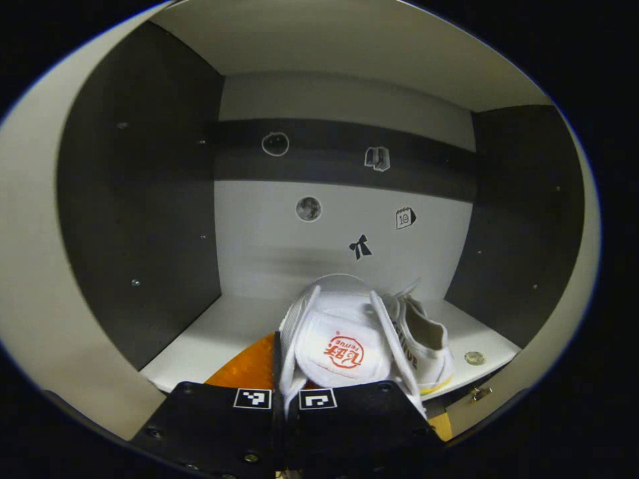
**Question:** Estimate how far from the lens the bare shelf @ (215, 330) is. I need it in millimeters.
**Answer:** Around 237 mm

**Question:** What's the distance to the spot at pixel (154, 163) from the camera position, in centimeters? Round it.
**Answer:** Around 14 cm

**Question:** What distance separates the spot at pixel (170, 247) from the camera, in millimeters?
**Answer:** Around 194 mm

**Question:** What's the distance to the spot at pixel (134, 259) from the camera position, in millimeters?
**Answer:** Around 128 mm

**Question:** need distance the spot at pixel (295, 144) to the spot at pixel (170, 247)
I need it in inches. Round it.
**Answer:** Around 9 in

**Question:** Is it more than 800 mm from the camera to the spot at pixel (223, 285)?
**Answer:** No

